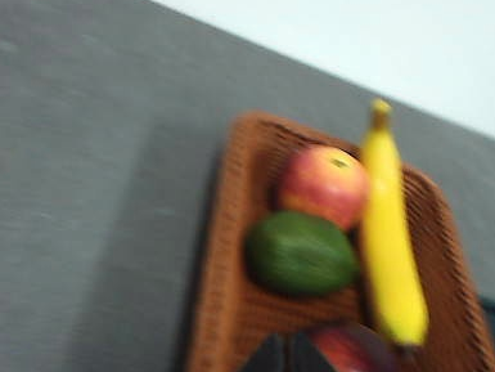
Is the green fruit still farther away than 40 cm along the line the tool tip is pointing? no
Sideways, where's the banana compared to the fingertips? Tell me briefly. Best guess: 7.7 cm to the right.
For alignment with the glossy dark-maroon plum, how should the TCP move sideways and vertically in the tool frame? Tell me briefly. Move 3.6 cm to the right and 11.6 cm down.
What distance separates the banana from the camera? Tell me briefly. Roughly 43.4 cm from the viewpoint.
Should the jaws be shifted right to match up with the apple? yes
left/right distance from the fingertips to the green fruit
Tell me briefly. Looks like 0.9 cm to the right.
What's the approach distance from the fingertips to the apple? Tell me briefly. 29.5 cm along the approach axis.
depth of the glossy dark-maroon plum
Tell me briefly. Roughly 31.7 cm from the viewpoint.
